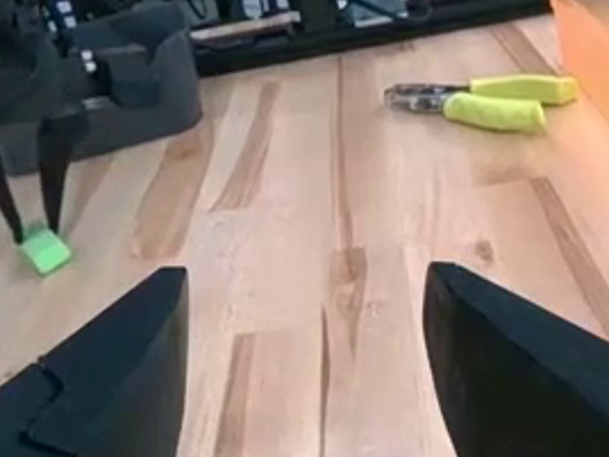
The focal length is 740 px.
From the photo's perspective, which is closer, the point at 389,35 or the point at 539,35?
the point at 539,35

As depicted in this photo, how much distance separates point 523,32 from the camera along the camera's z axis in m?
0.663

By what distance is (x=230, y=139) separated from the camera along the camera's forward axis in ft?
1.917

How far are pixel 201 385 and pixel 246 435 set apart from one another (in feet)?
0.136

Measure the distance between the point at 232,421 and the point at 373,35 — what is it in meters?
0.484

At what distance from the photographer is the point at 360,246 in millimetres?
419

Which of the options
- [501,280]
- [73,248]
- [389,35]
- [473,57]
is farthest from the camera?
[389,35]

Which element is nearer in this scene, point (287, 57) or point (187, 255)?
point (187, 255)

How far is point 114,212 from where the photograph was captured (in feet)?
1.689

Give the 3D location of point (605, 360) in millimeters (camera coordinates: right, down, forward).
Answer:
(31, 13, 80)

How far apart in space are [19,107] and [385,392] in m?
0.262

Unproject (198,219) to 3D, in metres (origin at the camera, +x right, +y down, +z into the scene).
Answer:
(-0.070, -0.006, 0.481)

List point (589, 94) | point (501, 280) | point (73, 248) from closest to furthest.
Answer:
point (501, 280)
point (73, 248)
point (589, 94)

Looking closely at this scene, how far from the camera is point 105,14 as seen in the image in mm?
694

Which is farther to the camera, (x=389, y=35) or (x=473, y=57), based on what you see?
(x=389, y=35)

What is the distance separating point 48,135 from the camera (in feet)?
1.489

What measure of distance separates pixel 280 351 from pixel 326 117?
27.8cm

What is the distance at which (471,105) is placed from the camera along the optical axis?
20.25 inches

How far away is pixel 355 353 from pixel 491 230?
11.5cm

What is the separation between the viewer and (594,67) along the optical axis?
0.491 meters

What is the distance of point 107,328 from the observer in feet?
0.276

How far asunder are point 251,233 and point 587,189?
19.4 cm

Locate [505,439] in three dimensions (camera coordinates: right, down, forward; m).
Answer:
(0.023, 0.025, 0.090)
